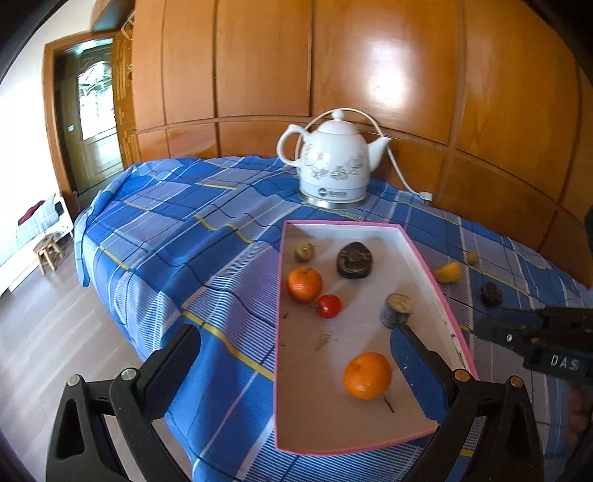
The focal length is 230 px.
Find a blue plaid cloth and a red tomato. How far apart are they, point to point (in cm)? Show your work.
Blue plaid cloth: pixel (180, 241), depth ≈ 33.7 cm
Red tomato: pixel (328, 305), depth ≈ 22.6 cm
Offset across the image ≈ 23.3 cm
Depth offset = 33.7 - 22.6 = 11.1 cm
Distance = √(offset across the image² + depth offset²) = √(23.3² + 11.1²) = 25.8 cm
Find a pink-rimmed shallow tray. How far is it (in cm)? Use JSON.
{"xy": [320, 419], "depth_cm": 15.4}
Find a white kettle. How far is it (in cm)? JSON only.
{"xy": [336, 163], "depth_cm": 39.0}
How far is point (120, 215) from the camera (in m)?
0.448
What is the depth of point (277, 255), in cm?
31.8
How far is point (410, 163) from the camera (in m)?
0.491
